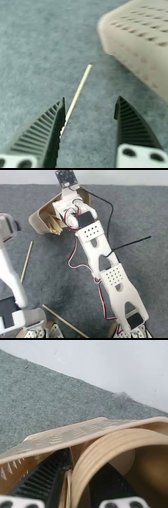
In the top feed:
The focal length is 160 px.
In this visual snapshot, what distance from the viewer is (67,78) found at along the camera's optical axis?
269 millimetres

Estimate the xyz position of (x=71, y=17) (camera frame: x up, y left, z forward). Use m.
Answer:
(0.111, 0.021, 0.265)

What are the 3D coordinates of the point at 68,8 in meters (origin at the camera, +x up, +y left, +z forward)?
(0.126, 0.026, 0.264)

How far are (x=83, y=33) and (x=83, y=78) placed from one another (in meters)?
0.074

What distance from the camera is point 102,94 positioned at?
0.882 feet

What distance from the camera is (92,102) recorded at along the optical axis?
10.58 inches

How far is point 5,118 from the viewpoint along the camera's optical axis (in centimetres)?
26.2

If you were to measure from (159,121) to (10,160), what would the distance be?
0.873 ft

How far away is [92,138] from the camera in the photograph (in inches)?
10.78

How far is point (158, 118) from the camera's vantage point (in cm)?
27.6

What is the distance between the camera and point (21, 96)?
26.0 centimetres

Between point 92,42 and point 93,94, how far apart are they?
0.087 meters

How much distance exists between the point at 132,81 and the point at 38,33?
17.4cm

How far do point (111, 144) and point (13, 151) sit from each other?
0.754ft

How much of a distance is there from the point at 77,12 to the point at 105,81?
124mm

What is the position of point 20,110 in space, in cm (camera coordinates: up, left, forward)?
(-4.3, 10.6, 26.3)

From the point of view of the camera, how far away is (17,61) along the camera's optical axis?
25.2cm

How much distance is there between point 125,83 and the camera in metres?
0.271
